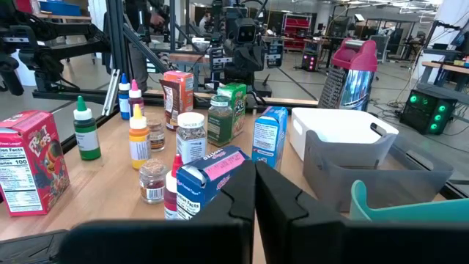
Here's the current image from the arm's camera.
Q: The teal bin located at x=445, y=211: how do the jaws need to move on all three axes to get there? (Unit: centimeters)
A: 24.9 to the right, then 13.9 down, then 14.3 forward
Q: Is the yellow bottle right of the gripper or left of it?
A: left
Q: Estimate how far from the lens the yellow bottle is. (Unit: centimeters)
A: 40.4
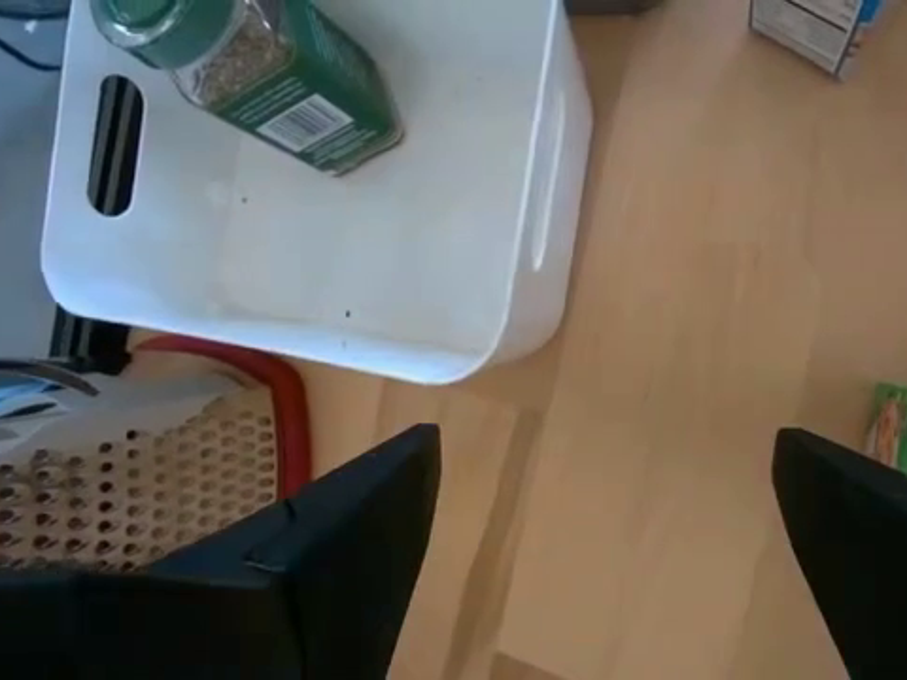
Q: The green-capped spice jar located at x=263, y=63: how do the jaws need to move on all three axes to get there? (Unit: centimeters)
A: 10.5 to the left, then 7.5 up, then 12.4 forward
Q: Is the white bin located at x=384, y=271 right of the gripper or left of it?
A: left
Q: Estimate how far from the lens the white bin is. (Unit: centimeters)
A: 27.8
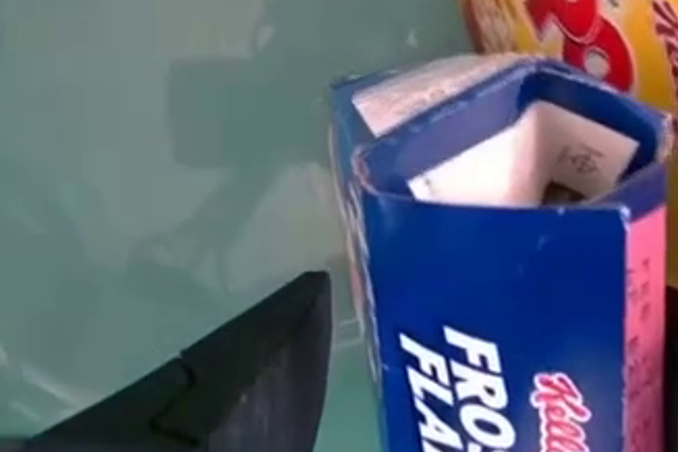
Q: Estimate how far from the lens the blue cereal box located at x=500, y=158 is. (Unit: centimeters)
A: 8.3
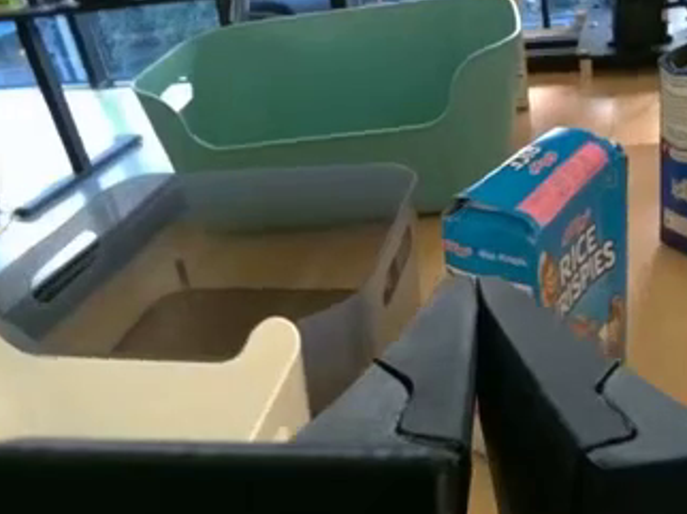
Q: Estimate how far from the lens the blue cereal box located at x=534, y=225 is. (Unit: centimeters)
A: 22.7
